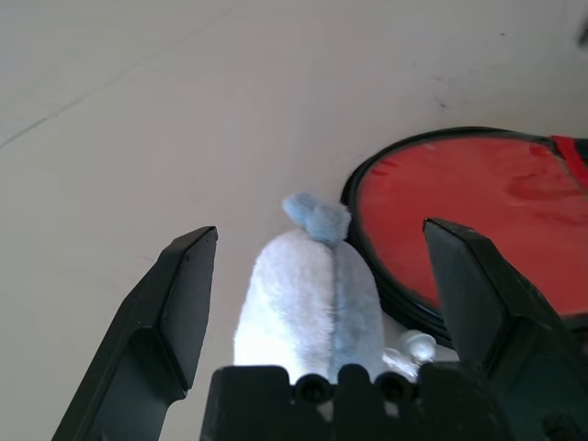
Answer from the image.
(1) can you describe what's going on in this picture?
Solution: a dark two-fingered gripper is hovering over a pale, slightly marked surface. just beyond it is a soft plush item in white and light blue, with a flat red round thing edged in black to the right. there's also a small shiny, clear or whitish item next to the plush one.
(2) Find the distance between the spot at pixel 196,419 and the camera. [inches]
Solution: The camera is 7.2 inches from the spot at pixel 196,419.
(3) I want to know how far the point seen at 308,295 is from the camera. [inches]
Solution: Maybe 5.9 inches.
(4) Depth reading at the spot at pixel 73,417 (inches)?
Solution: Somewhere near 2.4 inches.
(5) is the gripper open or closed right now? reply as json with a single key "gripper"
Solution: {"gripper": "open"}
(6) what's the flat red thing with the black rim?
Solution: a round red fabric-like panel with a black edge
